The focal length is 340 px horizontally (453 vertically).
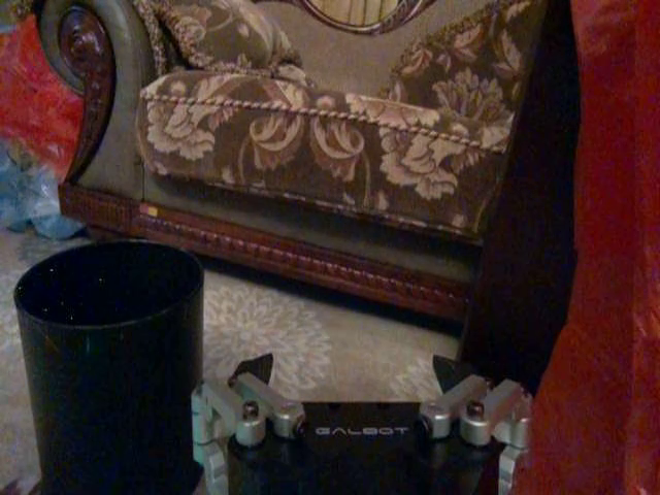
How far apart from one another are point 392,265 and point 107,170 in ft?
2.819

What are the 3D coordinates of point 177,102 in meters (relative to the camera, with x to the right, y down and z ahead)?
(-0.395, -0.287, 0.843)

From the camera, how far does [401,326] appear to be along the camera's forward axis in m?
1.024

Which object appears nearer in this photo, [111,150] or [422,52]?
[111,150]

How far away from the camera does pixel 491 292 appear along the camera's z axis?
519 mm

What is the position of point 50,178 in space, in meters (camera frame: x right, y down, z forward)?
(-0.897, -0.178, 1.047)

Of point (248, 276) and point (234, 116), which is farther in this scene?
point (248, 276)

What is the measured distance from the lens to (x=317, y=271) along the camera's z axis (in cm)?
96.4

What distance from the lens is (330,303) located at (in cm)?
106.7

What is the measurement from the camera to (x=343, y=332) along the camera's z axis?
0.957 meters

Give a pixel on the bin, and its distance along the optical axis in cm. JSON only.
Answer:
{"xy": [108, 350], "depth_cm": 38.1}

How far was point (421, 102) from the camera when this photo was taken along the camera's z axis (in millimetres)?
1319

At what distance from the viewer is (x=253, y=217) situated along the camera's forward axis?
0.962 metres

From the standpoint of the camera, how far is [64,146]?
1.045 meters

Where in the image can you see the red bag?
(608, 257)

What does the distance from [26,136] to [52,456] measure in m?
0.964

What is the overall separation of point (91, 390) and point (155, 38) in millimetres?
804

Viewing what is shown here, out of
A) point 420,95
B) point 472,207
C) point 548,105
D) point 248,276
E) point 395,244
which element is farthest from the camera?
point 420,95

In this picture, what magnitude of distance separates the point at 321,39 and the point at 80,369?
5.027 feet
